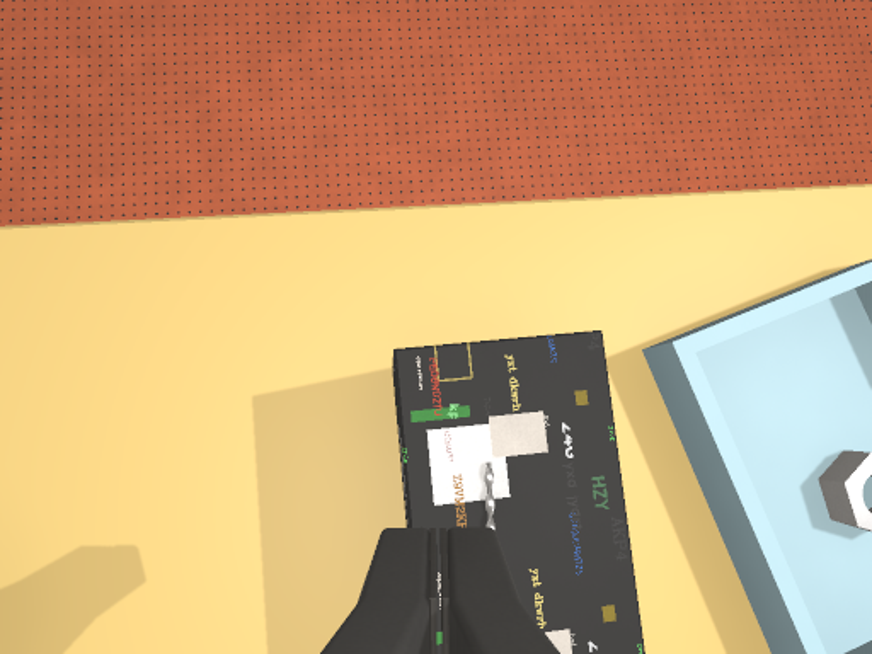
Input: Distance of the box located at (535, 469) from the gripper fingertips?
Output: 3.2 inches
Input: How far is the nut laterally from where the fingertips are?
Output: 6.9 inches to the right
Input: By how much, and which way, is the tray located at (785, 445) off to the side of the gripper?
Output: 6.3 inches to the right
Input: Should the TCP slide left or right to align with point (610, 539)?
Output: right
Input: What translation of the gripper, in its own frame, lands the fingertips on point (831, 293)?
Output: 6.6 inches to the right, then 1.2 inches up, then 6.1 inches forward
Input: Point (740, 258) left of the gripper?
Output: no
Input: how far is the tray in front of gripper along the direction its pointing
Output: 6.4 inches
